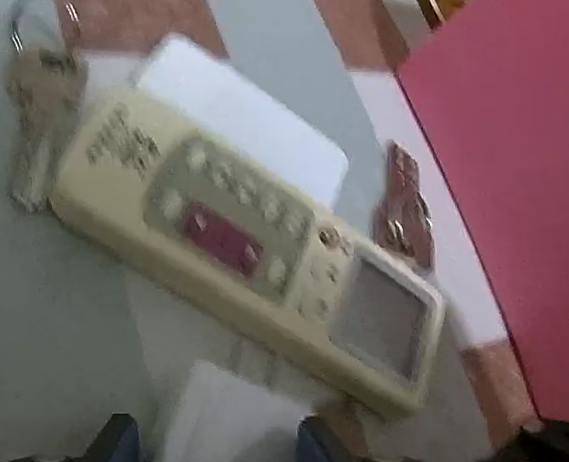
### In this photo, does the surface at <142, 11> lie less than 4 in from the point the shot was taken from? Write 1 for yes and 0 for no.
0

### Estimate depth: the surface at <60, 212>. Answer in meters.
0.160

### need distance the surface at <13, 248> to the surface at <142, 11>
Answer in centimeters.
11.3

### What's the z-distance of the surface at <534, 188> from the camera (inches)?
9.8

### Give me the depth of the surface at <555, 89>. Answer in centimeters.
23.5

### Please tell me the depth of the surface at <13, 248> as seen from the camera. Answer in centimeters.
15.8

